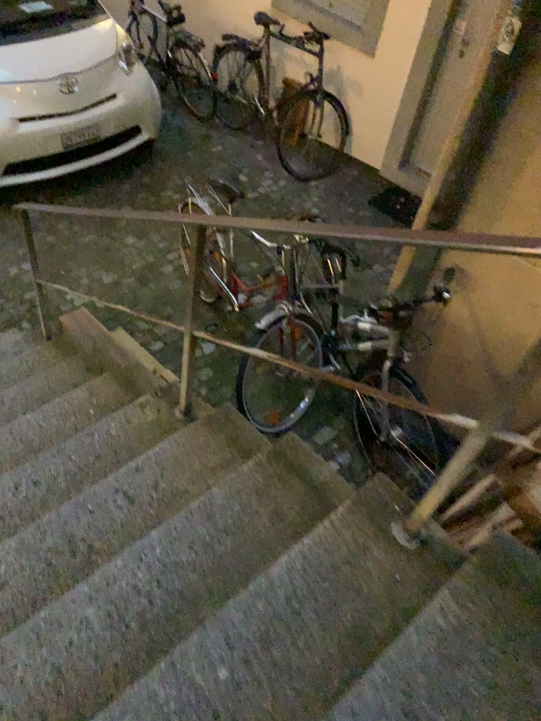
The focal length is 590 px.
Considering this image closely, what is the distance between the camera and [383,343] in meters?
3.11

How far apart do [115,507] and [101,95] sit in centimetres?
346

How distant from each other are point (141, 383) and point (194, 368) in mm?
610

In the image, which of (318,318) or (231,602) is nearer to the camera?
(231,602)

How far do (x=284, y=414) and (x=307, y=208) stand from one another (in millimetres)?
2199

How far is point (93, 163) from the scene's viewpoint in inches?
173

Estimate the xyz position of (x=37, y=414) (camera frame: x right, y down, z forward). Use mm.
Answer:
(-990, 260, 2525)

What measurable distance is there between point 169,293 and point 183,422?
72.6 inches

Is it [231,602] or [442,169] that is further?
[442,169]

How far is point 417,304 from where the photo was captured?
255 centimetres

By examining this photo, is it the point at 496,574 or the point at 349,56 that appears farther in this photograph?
the point at 349,56

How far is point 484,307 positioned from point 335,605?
170 cm

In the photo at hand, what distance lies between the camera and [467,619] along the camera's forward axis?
48.4 inches

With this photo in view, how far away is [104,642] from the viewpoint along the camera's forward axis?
142 cm

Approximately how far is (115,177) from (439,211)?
297cm

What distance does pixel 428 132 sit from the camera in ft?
15.1

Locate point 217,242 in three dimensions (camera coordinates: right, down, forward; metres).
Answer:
(-0.33, -0.69, 3.69)

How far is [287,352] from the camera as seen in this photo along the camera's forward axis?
10.3 ft

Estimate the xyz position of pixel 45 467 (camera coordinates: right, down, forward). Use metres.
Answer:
(-0.80, 0.41, 2.12)

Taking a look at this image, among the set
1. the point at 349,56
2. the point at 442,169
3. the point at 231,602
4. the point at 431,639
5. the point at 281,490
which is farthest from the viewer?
the point at 349,56

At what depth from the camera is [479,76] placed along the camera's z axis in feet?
7.21

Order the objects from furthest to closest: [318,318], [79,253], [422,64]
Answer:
[422,64]
[79,253]
[318,318]

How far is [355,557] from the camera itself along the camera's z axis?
1.47 meters
